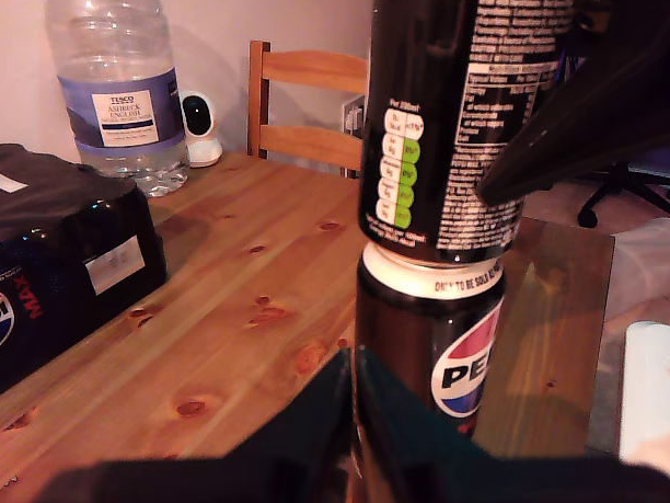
What depth does the camera see the point at column 90, row 169 at in inches? 21.5
What's the distance from my viewpoint to the point at column 357, row 146 in inches? 35.0
The point at column 515, row 201 or the point at column 439, row 434: which one is nearer the camera? point at column 439, row 434
When you look at this photo, can you tell me which of the two, the point at column 292, row 147 or the point at column 366, row 420, is positioned farther away from the camera that took it? point at column 292, row 147
How far does the point at column 569, row 207 lie from the point of view of this shot in inches? 93.3
Distance of the point at column 357, row 146 relative to the point at column 90, row 169 in inches? 18.5
